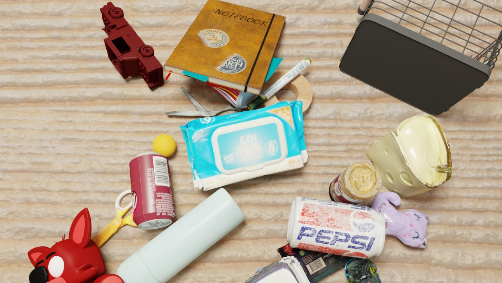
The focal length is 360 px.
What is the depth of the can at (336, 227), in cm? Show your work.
Opposite edges: (288, 221), (385, 235)
Physical size ≈ 15.0 cm
Size in the image = √((385 - 288)² + (235 - 221)²) = 98 px
Distance = focal length · physical size / size in the image = 360 · 15.0 / 98 = 55.1 cm
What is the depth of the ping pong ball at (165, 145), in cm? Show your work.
Opposite edges: (152, 145), (176, 145)
Physical size ≈ 4.2 cm
Size in the image = 176 - 152 = 24 px
Distance = focal length · physical size / size in the image = 360 · 4.2 / 24 = 63.0 cm
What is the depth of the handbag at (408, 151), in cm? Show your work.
Opposite edges: (381, 181), (448, 141)
Physical size ≈ 12.6 cm
Size in the image = √((448 - 381)² + (181 - 141)²) = 78 px
Distance = focal length · physical size / size in the image = 360 · 12.6 / 78 = 58.2 cm
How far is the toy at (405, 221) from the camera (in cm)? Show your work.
Opposite edges: (371, 203), (427, 242)
Physical size ≈ 11.3 cm
Size in the image = √((427 - 371)² + (242 - 203)²) = 68 px
Distance = focal length · physical size / size in the image = 360 · 11.3 / 68 = 59.8 cm
